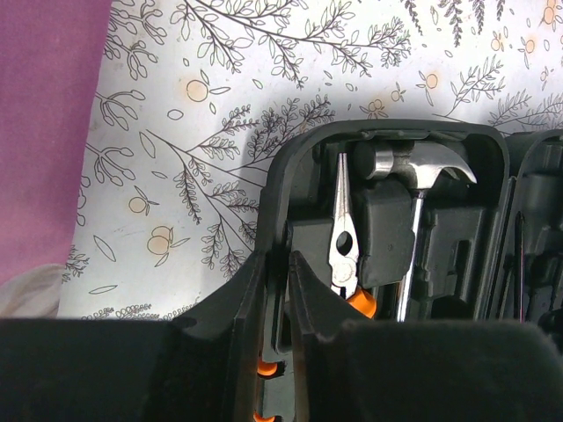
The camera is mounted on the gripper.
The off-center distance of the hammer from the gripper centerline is 7.0 cm to the right.
